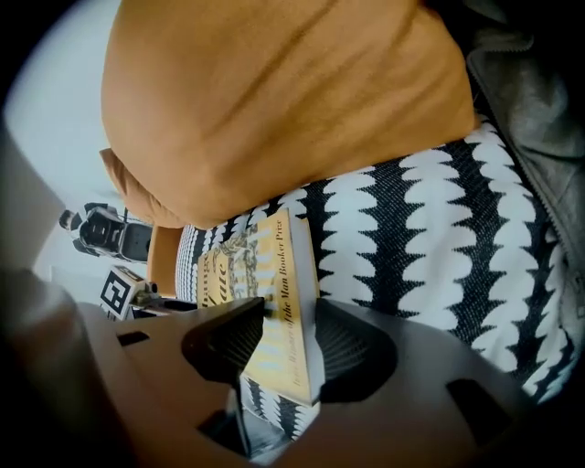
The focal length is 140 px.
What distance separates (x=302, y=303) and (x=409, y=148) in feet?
0.478

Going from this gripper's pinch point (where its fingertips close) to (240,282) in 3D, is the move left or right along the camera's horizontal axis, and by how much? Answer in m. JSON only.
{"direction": "left", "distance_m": 0.045}

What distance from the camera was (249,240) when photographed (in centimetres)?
12.7

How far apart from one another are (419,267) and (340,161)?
0.096 m

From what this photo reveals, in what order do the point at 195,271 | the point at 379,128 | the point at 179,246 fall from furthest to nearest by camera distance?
the point at 179,246 → the point at 195,271 → the point at 379,128

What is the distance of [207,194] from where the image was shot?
0.538 ft

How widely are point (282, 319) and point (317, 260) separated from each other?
0.186ft

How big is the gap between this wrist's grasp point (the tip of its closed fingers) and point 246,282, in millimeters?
43

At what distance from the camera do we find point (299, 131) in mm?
84

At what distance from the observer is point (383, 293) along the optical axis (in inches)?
3.15

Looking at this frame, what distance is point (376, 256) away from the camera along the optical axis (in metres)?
0.089

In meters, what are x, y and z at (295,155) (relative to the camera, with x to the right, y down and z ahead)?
(0.003, -0.063, 0.103)

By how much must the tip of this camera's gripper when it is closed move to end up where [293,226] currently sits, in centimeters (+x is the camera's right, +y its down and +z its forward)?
(0.8, -5.9, 0.2)

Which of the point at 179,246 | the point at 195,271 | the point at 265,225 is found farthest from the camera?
the point at 179,246

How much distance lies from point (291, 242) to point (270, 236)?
2.1cm

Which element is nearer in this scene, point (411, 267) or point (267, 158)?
point (411, 267)

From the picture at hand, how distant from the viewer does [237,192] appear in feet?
0.508

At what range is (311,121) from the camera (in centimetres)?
7.7

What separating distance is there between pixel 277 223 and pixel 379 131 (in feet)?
0.339

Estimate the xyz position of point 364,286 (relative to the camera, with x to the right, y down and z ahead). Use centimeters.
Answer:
(5.2, 3.9, 9.0)

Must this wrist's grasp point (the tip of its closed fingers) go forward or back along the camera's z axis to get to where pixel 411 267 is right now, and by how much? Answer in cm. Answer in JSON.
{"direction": "back", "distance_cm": 3.5}

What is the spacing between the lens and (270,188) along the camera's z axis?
14.3 centimetres

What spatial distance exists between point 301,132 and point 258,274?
11.9cm

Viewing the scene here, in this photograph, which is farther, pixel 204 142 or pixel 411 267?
pixel 204 142

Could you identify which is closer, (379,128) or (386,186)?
(379,128)

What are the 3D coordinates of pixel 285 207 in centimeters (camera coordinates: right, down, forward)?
(-0.8, -2.9, 15.8)

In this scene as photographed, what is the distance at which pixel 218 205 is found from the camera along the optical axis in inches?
7.34
